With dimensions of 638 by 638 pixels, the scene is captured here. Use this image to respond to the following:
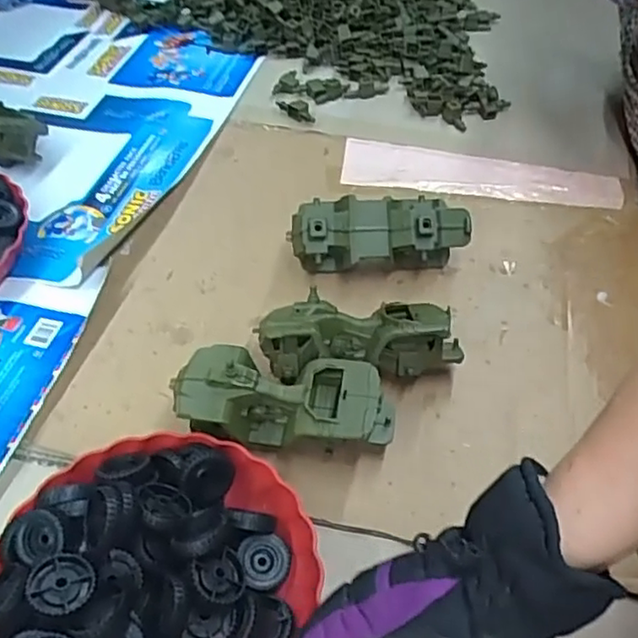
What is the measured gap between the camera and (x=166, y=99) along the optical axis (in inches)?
39.24

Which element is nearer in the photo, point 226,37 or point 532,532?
point 532,532

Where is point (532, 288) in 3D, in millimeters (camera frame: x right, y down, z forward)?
(237, -34, 732)

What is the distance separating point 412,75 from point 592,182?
1.084ft

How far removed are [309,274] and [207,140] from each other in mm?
320

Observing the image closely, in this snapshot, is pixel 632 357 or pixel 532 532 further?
pixel 632 357

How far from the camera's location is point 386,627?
35.3cm

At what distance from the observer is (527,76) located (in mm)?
1166

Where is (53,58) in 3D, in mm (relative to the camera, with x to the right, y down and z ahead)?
(-454, -445, 1126)

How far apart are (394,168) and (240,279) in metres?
0.277

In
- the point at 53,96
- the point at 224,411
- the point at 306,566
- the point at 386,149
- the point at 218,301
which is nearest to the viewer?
the point at 306,566

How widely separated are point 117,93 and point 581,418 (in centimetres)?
82.5

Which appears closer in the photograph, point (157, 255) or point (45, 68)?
point (157, 255)

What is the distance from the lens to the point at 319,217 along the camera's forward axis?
2.273ft

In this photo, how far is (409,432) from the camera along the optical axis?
23.54 inches

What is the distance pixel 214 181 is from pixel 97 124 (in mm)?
250

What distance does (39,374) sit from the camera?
64.8 cm

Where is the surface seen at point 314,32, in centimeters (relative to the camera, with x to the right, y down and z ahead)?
(-0.8, -46.9, 107.9)

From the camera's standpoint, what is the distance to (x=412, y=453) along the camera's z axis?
0.587 metres

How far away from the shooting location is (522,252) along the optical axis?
0.776 m

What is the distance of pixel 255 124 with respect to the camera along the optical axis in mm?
957

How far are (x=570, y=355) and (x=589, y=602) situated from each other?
37.3 cm

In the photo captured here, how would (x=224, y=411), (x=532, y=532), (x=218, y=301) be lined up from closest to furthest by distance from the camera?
(x=532, y=532), (x=224, y=411), (x=218, y=301)
